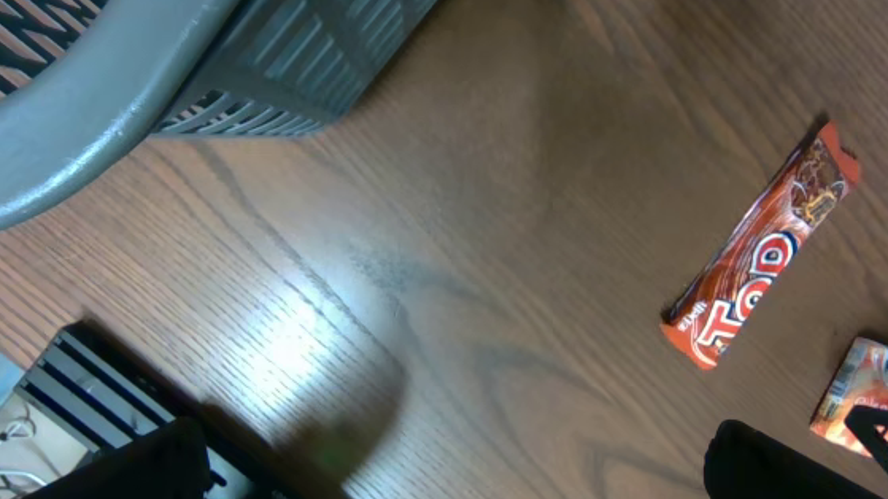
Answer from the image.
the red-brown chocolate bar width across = 1.6 in
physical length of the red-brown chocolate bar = 7.0 in
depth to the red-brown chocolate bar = 13.8 in
